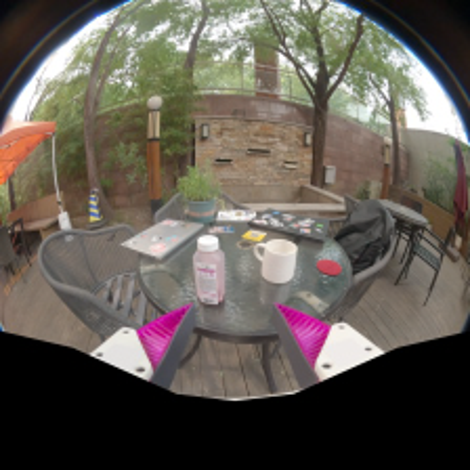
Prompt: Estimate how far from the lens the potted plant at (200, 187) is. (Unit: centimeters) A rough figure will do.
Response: 80 centimeters

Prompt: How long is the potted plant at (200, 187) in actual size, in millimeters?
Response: 268 millimeters

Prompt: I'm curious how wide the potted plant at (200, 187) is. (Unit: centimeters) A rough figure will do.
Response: 17 centimeters

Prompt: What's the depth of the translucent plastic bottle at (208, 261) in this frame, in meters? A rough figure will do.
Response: 0.36 meters

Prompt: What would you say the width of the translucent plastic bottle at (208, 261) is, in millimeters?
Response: 61 millimeters

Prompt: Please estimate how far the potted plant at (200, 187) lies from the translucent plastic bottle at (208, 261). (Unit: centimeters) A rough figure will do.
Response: 53 centimeters

